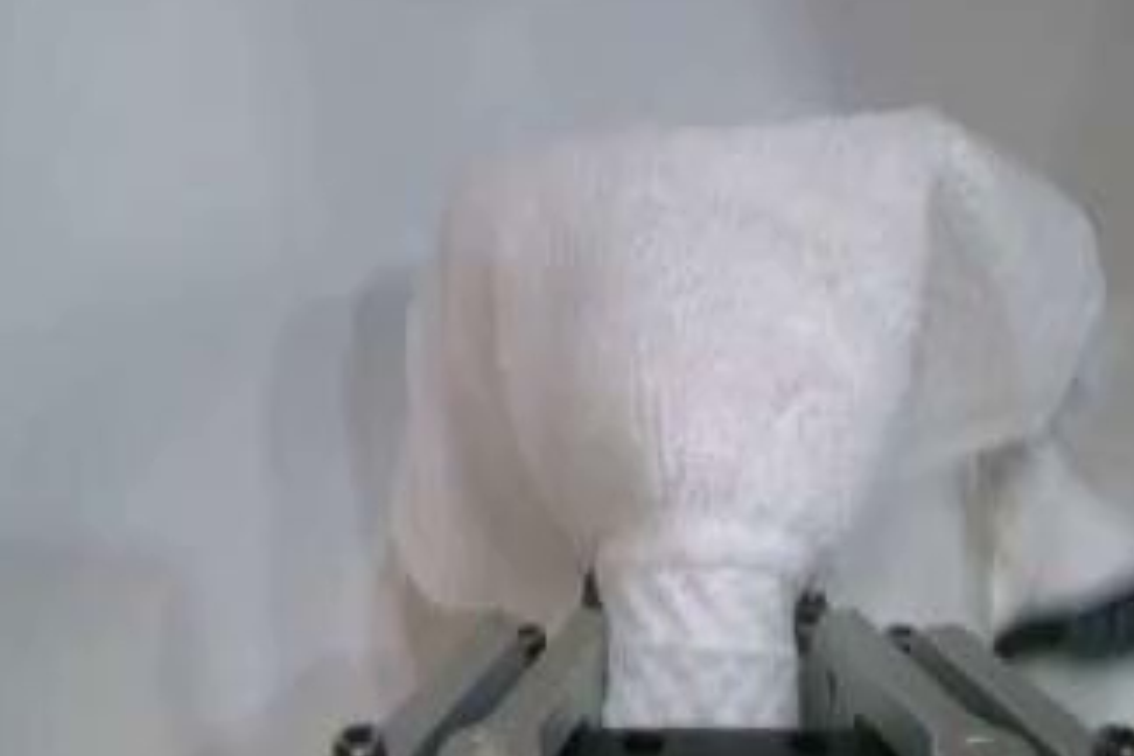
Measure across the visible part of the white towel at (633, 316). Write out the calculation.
True size ≈ 8.2 cm
Edge pixels: (458, 194), (874, 484)
Size in the image = √((874 - 458)² + (484 - 194)²) = 507 px
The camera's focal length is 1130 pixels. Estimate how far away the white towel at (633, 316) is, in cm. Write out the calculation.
Distance from the camera = focal length · true size / size in the image = 1130 · 8.2 / 507 = 18.3 cm
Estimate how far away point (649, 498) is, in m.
0.17
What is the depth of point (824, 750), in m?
0.14
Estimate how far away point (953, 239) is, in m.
0.20
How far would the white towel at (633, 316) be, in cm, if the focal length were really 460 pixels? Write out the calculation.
Distance from the camera = focal length · true size / size in the image = 460 · 8.2 / 507 = 7.4 cm
